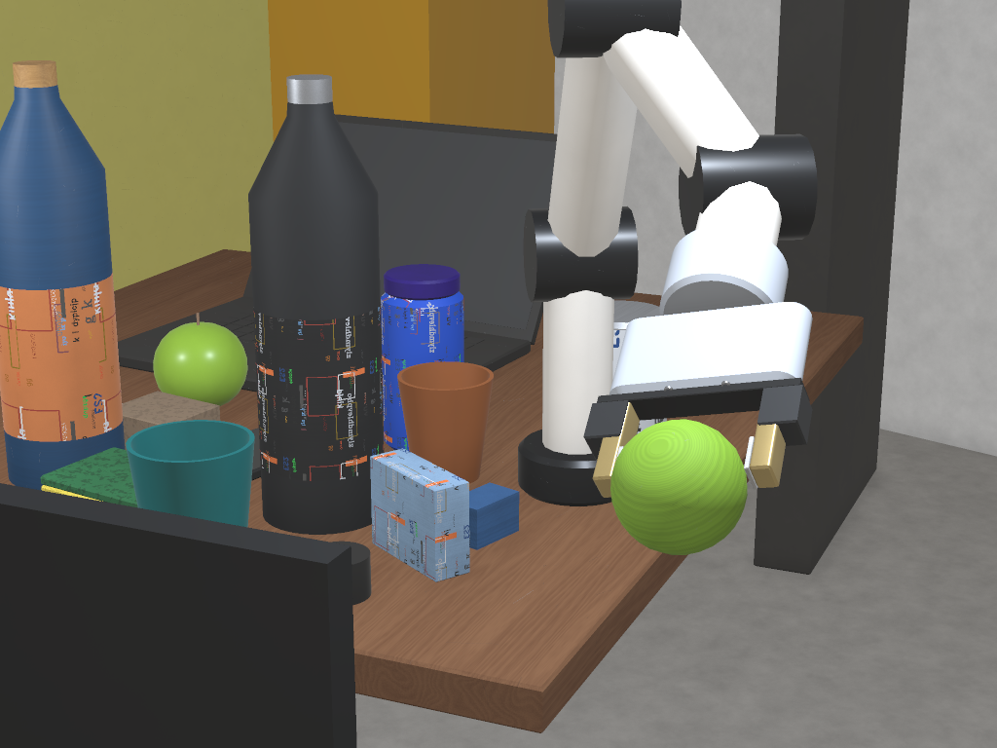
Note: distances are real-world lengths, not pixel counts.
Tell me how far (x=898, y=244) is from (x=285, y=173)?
9.891 feet

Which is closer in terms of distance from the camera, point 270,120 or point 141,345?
point 141,345

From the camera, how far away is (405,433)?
51.65 inches

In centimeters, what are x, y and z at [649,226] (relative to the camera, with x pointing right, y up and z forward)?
(39.5, 38.5, 437.6)

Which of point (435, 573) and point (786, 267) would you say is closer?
point (786, 267)

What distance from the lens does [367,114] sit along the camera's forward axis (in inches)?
125.47

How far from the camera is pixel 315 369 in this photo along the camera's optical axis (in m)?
1.134

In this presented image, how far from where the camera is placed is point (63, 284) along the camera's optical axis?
1.205 meters

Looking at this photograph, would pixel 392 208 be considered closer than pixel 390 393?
No

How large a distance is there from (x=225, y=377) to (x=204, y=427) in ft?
1.045

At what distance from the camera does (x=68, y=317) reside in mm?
1213

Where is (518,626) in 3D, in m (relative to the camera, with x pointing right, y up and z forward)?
(0.012, -0.155, 1.031)

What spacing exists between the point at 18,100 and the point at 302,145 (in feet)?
0.758

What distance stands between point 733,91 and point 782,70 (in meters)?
1.136

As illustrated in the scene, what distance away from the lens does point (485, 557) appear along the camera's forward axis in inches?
44.58

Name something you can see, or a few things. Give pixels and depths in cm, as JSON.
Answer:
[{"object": "block", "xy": [492, 514], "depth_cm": 114.9}, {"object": "bottle", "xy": [315, 320], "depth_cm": 112.4}]

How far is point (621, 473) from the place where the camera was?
0.888m

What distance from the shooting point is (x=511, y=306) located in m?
1.608
